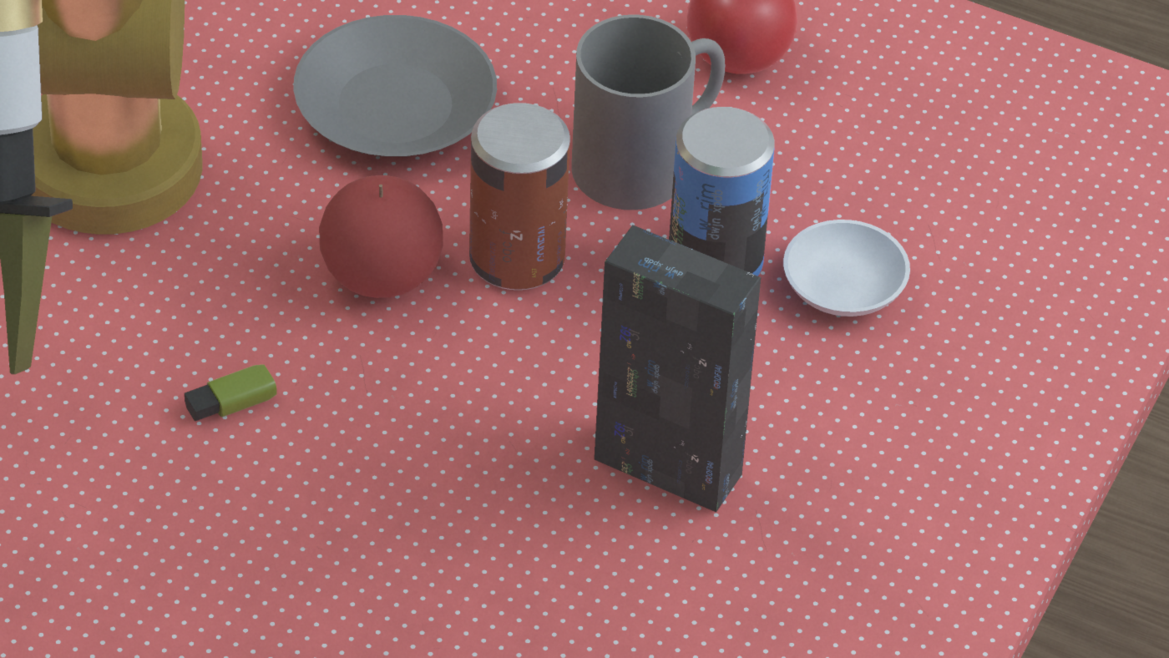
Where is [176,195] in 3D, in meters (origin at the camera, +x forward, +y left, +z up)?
(2.736, 0.282, 0.092)

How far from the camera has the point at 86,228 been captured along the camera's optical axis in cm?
272.6

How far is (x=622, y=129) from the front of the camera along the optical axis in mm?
2710

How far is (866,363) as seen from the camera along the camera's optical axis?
8.782 ft

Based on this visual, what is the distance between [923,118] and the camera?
283.8 centimetres

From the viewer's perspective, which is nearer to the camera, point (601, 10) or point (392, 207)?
point (392, 207)

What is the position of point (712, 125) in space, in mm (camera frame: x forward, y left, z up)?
(2653, -86, 136)

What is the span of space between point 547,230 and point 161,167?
277 millimetres

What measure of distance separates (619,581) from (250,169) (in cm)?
44.6

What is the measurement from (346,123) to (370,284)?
18.9 centimetres

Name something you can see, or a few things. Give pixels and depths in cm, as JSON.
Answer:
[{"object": "box", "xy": [675, 366], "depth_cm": 250.5}, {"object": "plate", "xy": [394, 85], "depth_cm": 283.8}]

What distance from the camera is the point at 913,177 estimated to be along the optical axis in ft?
9.180

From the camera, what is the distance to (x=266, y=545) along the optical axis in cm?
255.3

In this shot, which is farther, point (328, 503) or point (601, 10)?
point (601, 10)

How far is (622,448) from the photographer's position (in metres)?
2.587

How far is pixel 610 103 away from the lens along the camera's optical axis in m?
2.696

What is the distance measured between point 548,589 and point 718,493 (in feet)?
0.426

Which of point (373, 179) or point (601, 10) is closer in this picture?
point (373, 179)
